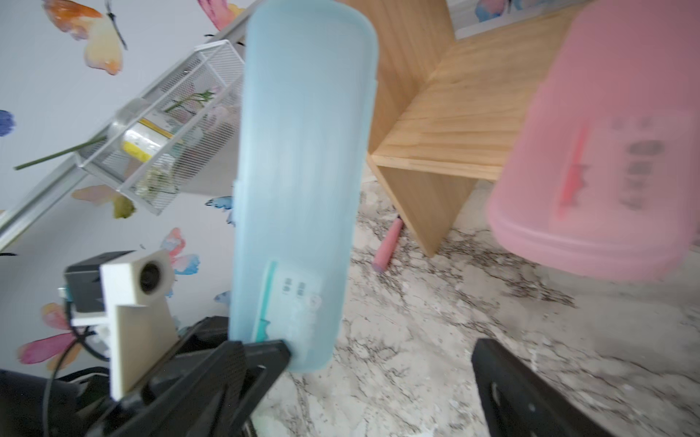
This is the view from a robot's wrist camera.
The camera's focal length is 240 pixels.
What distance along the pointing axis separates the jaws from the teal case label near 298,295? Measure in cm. That'd be 5.4 centimetres.
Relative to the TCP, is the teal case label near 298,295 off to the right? nope
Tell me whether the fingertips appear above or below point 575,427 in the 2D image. The fingertips appear above point 575,427 in the 2D image.
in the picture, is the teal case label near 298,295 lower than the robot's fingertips Nope.
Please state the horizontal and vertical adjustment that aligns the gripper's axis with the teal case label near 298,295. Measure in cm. You'd move 3.4 centimetres left and 2.1 centimetres down.
